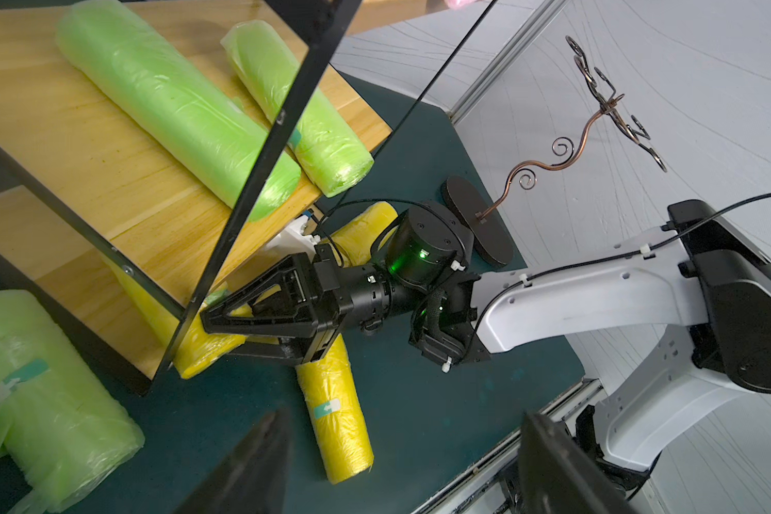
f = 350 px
[request] Would the lime green roll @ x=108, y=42 be left of centre in a horizontally flipped copy of this image?
[reply] no
[request] Would a small move of the gripper to the camera's right take it farther from the lime green roll?
[reply] yes
